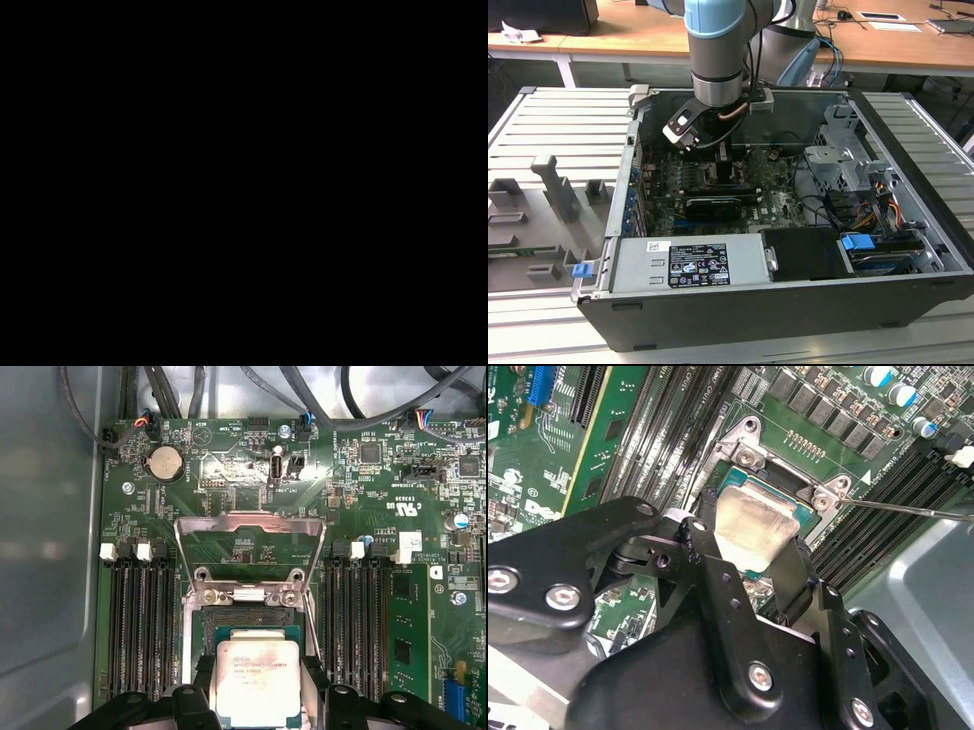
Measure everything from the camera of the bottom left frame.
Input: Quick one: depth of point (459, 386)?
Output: Approx. 18 centimeters
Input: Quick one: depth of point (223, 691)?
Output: Approx. 15 centimeters
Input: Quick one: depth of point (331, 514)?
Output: Approx. 18 centimeters
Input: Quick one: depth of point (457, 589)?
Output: Approx. 17 centimeters
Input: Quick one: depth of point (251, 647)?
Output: Approx. 16 centimeters
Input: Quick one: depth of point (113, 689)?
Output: Approx. 17 centimeters
